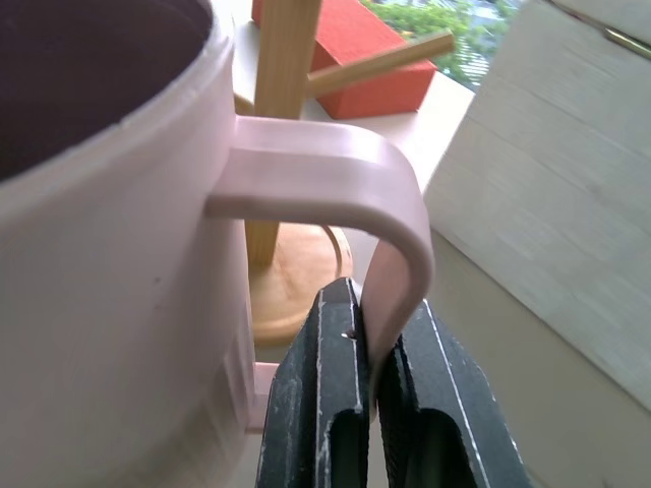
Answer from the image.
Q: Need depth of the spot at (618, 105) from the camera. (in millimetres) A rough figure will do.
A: 193
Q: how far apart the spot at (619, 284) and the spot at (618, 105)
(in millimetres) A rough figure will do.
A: 102
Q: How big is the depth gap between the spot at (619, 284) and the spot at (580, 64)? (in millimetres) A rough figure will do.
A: 32
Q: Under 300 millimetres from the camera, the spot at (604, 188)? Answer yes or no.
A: yes
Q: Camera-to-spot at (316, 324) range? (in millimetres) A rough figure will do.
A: 72
